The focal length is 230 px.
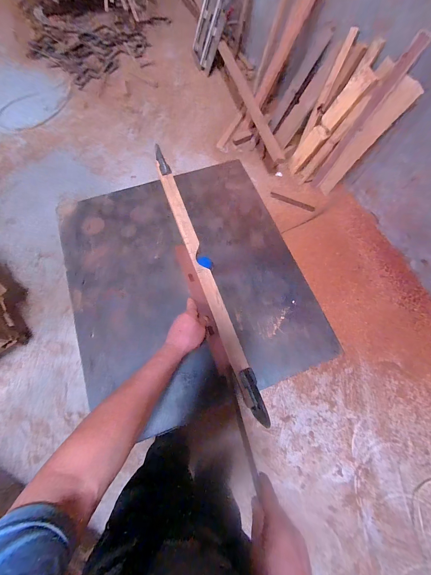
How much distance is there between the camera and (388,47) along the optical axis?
3.895ft

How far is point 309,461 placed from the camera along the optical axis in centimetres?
111.6

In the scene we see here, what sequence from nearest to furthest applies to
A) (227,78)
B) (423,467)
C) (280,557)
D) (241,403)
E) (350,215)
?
1. (280,557)
2. (241,403)
3. (423,467)
4. (350,215)
5. (227,78)

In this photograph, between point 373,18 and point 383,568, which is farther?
point 373,18

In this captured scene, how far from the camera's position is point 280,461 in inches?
43.20

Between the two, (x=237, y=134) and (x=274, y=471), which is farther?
(x=237, y=134)

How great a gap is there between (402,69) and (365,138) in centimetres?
28.9

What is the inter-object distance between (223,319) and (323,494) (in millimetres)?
1145

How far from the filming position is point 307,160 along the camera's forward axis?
155.4cm

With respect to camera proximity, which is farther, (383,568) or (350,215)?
(350,215)

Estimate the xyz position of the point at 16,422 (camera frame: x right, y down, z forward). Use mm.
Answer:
(-967, 655, 1133)

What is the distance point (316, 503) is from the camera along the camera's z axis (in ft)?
3.486

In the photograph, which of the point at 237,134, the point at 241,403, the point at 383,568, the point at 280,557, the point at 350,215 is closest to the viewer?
the point at 280,557

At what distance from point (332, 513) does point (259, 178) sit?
1999 millimetres

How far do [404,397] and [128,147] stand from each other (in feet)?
8.013

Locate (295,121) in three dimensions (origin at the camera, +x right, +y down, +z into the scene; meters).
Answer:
(0.546, -1.130, 1.591)

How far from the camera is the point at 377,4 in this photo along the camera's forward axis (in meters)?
1.156

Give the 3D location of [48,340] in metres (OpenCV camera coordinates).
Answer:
(-0.892, 0.284, 1.245)

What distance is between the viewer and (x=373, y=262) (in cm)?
147.5

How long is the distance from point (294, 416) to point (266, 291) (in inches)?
35.95

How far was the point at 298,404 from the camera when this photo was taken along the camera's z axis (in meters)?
1.197

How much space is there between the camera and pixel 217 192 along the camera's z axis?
2.264 feet

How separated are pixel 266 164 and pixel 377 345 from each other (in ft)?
4.597
